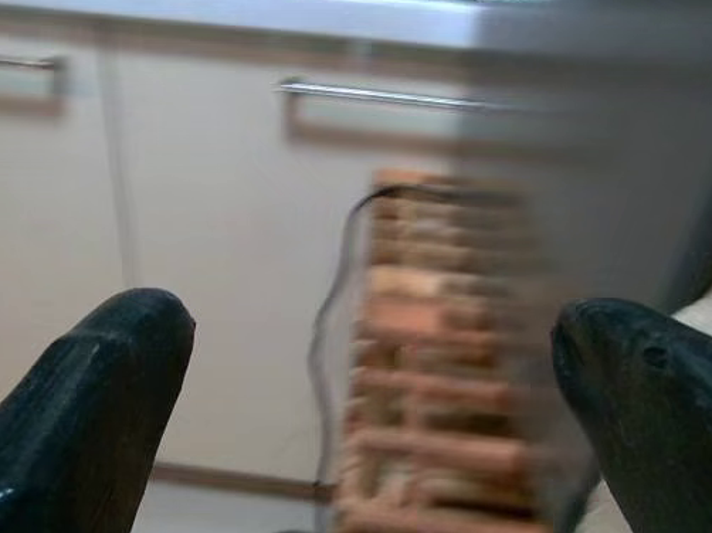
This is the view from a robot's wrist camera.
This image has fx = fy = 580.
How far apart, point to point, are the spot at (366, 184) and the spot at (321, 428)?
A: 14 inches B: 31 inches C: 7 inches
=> A: 14 inches
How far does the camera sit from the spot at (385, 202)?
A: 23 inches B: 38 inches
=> A: 23 inches
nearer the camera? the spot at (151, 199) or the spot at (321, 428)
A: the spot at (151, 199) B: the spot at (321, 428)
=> A: the spot at (151, 199)
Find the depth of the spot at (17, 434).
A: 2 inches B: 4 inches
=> A: 2 inches
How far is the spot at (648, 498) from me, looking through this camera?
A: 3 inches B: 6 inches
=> A: 3 inches
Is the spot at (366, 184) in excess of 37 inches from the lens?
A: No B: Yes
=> A: No
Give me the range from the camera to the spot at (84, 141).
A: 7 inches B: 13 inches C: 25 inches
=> C: 25 inches
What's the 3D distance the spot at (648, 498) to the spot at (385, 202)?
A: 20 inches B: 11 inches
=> A: 20 inches
